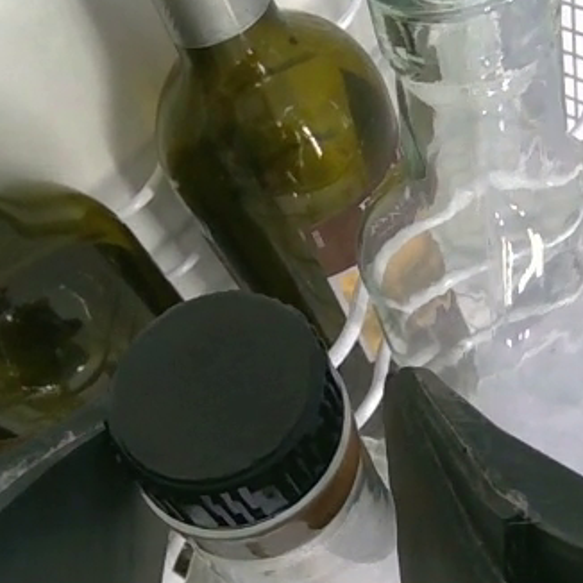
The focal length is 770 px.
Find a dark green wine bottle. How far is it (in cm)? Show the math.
Pixel: (276, 111)
Edges: (159, 108), (364, 51)
Size in pixels = sqrt((364 - 159)**2 + (108 - 51)**2) = 213 px
Actual size ~ 6.4 cm
Distance from the camera = focal length * actual size / size in pixels = 770 * 6.4 / 213 = 23.1 cm
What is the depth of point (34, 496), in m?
0.081
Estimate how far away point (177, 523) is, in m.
0.104
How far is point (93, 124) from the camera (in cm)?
25.2
